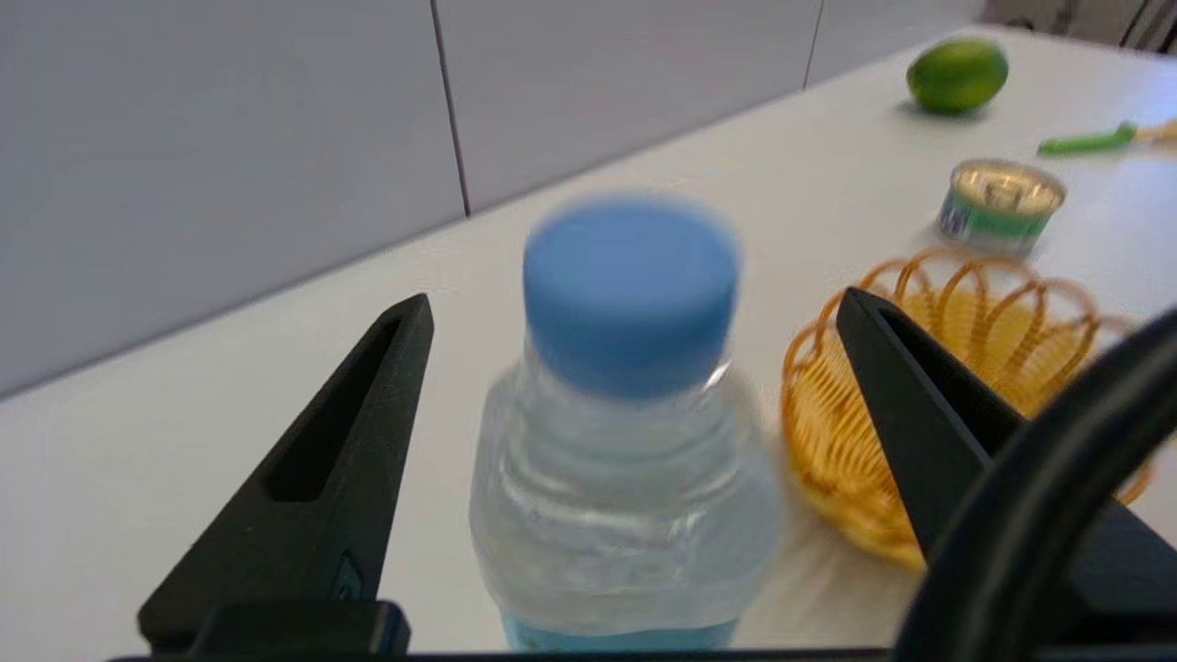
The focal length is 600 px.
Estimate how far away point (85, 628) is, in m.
0.220
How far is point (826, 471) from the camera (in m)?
0.230
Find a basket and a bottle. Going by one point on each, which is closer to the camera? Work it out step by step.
Basket: pixel (1015, 320), depth ≈ 29.1 cm
Bottle: pixel (627, 490), depth ≈ 24.9 cm
Comparison: 24.9 < 29.1
Answer: bottle
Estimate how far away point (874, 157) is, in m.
0.512
